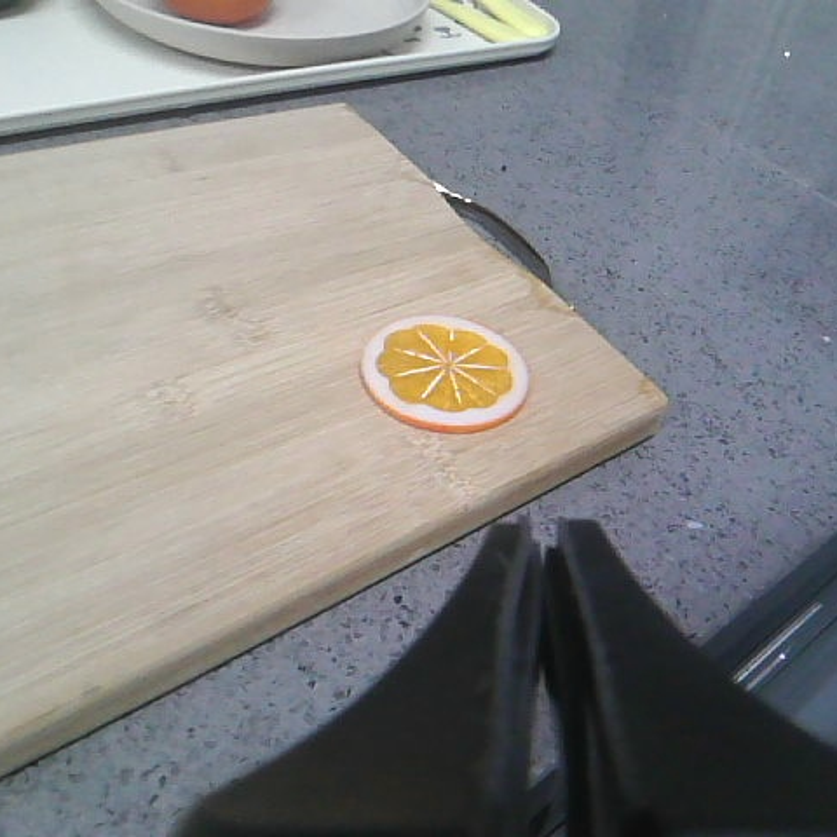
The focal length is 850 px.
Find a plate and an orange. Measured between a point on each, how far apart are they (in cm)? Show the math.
Plate: pixel (299, 42), depth: about 44.9 cm
Orange: pixel (442, 374), depth: about 29.6 cm
Gap across the image: about 19.7 cm
Depth gap = 44.9 - 29.6 = 15.3 cm
Straight-line distance = sqrt(gap across the image^2 + depth gap^2) = sqrt(19.7^2 + 15.3^2) = 24.9 cm
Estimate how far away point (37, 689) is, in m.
0.203
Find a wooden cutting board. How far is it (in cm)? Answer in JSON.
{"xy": [197, 478], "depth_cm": 25.3}
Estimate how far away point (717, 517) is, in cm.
29.9
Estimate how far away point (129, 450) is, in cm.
25.6
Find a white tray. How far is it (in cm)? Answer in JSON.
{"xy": [61, 61], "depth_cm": 43.7}
